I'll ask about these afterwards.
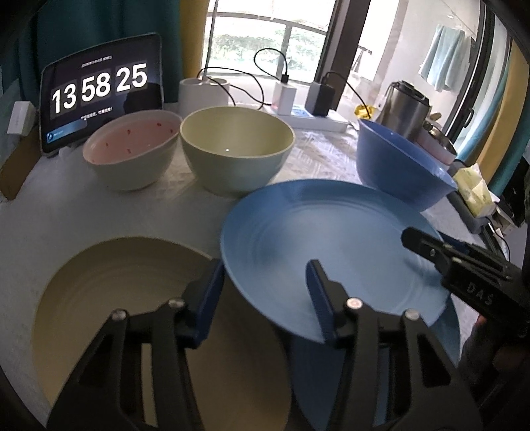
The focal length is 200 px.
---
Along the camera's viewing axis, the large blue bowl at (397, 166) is 17.2cm out.
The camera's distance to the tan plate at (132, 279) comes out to 12.9cm.
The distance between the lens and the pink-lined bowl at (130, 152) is 21.9cm.
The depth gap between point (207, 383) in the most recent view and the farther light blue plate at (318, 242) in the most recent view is 8.1cm.
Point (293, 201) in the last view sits 20.6cm from the camera.
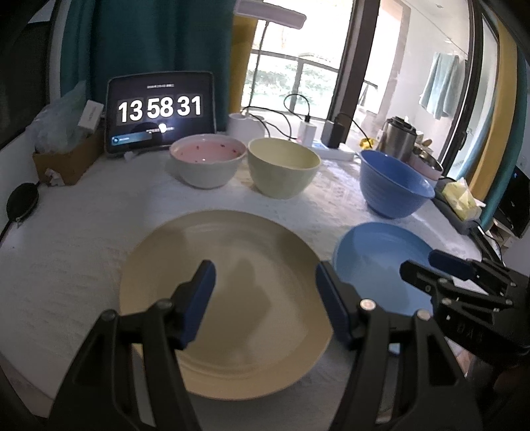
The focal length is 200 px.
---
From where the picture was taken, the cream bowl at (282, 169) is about 26.5cm away.
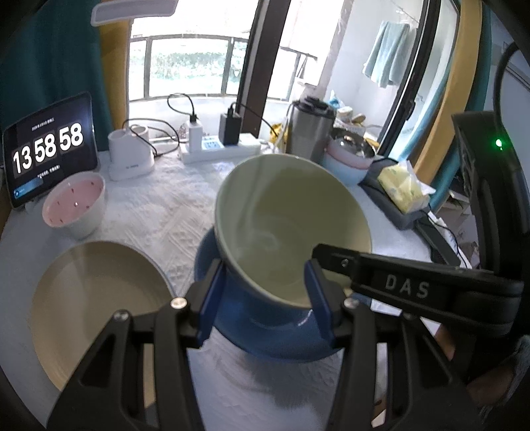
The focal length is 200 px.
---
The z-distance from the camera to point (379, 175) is 43.8cm.
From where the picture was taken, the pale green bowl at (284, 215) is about 19.1cm away.
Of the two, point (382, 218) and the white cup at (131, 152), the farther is point (382, 218).
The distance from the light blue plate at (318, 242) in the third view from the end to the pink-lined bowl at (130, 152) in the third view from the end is 25.5cm.
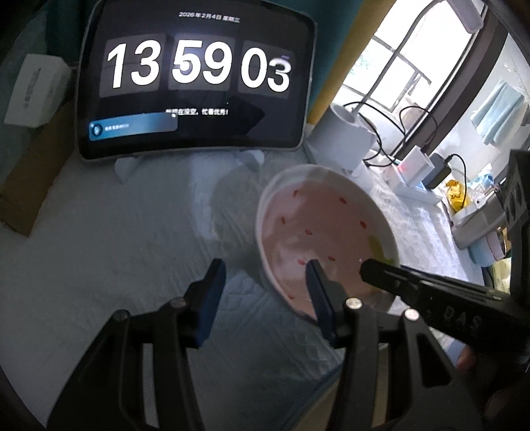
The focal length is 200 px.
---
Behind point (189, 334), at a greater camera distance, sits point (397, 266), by 6.2cm.
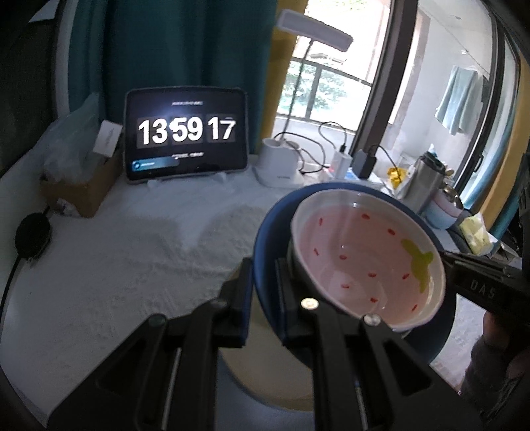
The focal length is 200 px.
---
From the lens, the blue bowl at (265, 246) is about 12.3cm away.
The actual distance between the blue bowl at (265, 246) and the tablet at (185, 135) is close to 31.1cm.
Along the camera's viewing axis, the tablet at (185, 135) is 34.1cm out.
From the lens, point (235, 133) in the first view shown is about 23.9cm away.
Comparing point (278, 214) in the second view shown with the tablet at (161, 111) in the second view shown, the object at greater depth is the tablet at (161, 111) in the second view shown.
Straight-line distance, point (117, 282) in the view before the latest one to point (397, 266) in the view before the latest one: 20.8cm.
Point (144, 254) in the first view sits 13.5cm from the camera.
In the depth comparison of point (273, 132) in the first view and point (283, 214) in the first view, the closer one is point (283, 214) in the first view.
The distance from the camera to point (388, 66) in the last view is 40.5cm.
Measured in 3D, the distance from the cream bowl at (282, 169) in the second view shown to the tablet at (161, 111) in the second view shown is 29.8cm.
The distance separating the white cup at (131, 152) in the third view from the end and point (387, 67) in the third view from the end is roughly 185.4cm.
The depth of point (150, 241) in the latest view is 24.9cm.
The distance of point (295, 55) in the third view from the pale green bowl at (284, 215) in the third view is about 233.8cm.
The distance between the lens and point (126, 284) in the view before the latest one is 11.4cm.
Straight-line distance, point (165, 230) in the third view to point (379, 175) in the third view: 47.5cm.
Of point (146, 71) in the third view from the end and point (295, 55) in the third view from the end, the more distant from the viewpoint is point (295, 55) in the third view from the end.
